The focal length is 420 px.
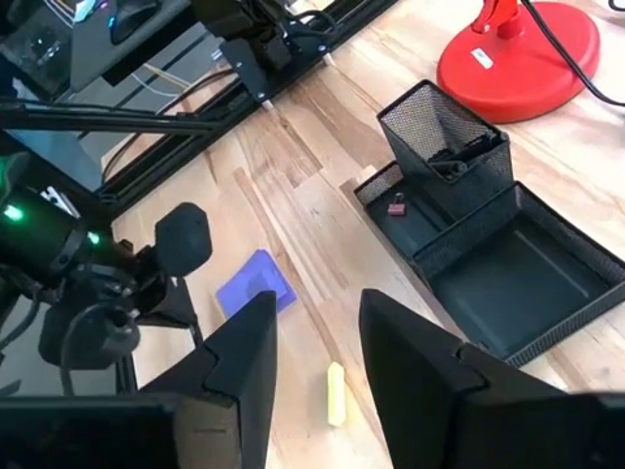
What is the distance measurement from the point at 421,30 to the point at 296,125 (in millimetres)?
203

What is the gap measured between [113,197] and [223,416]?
0.68 metres

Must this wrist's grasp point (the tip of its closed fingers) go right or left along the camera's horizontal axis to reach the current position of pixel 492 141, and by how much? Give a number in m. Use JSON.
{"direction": "right", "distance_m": 0.126}

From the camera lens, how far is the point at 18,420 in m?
0.03

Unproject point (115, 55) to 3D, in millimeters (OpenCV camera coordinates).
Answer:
(-396, -359, 817)

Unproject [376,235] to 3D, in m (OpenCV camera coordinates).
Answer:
(0.064, 0.001, 0.434)

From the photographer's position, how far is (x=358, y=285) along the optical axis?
41.4 cm

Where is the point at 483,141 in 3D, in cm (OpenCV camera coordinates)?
(12.4, -6.8, 31.7)

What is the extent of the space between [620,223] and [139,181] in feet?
1.96

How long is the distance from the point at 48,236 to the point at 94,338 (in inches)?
3.13

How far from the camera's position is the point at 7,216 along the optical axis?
268 mm

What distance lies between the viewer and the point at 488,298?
1.170 ft

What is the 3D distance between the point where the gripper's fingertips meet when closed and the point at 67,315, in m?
0.25

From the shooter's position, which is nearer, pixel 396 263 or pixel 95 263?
pixel 95 263

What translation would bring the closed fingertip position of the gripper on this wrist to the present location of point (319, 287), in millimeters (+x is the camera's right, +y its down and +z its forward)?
(3, 35, 321)

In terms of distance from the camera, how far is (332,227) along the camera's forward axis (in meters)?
0.46

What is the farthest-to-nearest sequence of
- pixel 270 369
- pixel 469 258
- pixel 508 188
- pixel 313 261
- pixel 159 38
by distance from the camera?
pixel 159 38 → pixel 313 261 → pixel 469 258 → pixel 508 188 → pixel 270 369

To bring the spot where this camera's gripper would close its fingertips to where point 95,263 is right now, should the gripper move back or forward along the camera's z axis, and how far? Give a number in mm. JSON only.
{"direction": "forward", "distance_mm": 200}

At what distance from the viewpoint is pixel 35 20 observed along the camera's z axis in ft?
9.15

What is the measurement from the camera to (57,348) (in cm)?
28.1

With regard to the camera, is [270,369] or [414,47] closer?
[270,369]

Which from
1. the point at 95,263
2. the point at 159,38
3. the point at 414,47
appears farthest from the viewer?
the point at 159,38

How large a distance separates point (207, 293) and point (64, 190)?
0.28 metres

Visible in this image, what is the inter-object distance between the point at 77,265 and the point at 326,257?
238 mm

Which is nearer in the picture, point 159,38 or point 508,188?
point 508,188

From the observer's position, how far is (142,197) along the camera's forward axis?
646 millimetres

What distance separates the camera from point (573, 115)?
409mm
